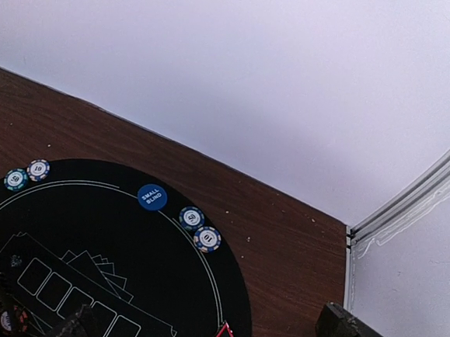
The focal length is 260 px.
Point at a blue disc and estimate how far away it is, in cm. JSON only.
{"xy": [151, 196], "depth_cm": 41.7}
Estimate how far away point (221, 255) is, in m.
0.395
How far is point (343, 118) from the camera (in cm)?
37.2
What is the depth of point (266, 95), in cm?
39.3
